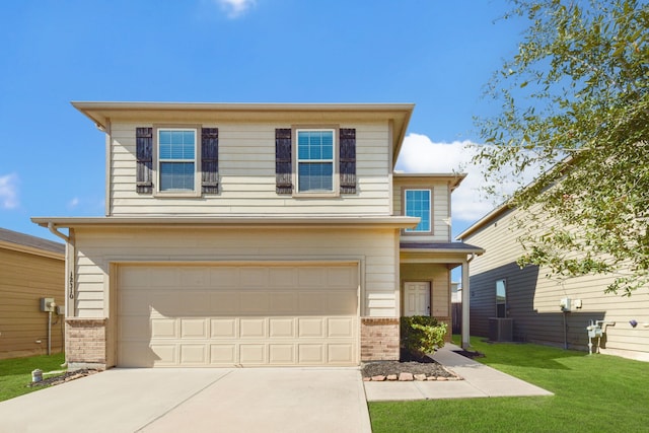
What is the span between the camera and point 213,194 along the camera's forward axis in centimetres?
1047

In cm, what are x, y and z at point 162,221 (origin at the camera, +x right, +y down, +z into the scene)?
(-326, 10, 948)

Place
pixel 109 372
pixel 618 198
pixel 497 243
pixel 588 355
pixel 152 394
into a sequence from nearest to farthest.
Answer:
pixel 618 198 < pixel 152 394 < pixel 109 372 < pixel 588 355 < pixel 497 243

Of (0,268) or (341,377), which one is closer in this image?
(341,377)

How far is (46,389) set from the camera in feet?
25.8

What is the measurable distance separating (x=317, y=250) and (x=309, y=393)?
10.4ft

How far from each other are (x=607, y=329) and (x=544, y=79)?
29.6 ft

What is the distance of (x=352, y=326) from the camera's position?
974 centimetres

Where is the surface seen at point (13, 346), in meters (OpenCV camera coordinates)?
(-8.51, 3.55, 12.88)

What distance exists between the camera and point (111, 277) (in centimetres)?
972

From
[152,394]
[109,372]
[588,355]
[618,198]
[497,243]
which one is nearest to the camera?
[618,198]

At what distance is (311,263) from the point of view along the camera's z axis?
32.2ft

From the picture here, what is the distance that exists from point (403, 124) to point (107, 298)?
24.4 feet

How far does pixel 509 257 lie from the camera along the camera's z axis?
18.0 meters

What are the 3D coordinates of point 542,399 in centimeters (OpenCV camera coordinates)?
(314, 263, 679)

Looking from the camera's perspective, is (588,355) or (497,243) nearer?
(588,355)

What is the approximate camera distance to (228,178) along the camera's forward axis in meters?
10.5

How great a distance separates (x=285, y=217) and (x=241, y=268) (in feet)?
4.62

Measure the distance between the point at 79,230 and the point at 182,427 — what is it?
18.7ft

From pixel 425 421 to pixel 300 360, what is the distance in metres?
4.38

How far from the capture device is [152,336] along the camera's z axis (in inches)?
385

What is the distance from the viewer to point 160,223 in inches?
375

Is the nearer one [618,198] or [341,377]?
[618,198]
